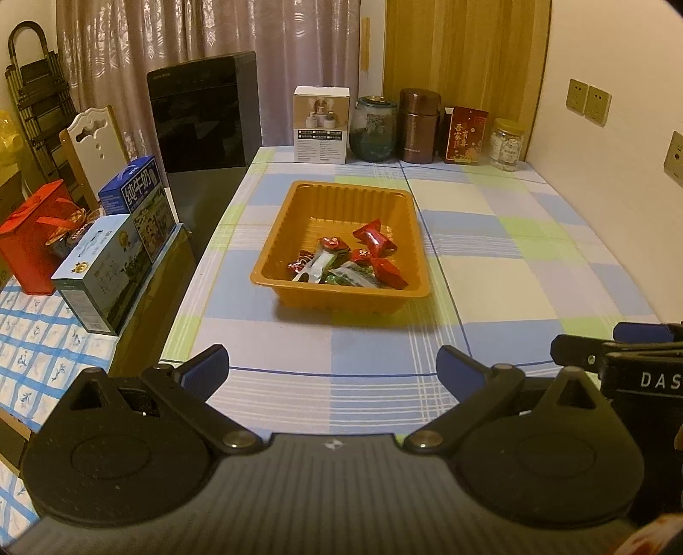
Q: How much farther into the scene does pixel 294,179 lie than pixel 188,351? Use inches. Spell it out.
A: fourteen inches
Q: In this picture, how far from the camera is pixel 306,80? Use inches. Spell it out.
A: fifty-seven inches
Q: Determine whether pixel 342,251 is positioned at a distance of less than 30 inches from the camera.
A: yes
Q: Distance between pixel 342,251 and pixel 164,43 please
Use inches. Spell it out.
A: sixty-six inches
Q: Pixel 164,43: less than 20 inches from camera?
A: no
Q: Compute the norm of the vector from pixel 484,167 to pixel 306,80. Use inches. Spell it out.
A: forty-four inches
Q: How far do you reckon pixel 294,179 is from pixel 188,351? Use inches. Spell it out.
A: nineteen inches
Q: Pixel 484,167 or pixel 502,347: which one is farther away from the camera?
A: pixel 484,167
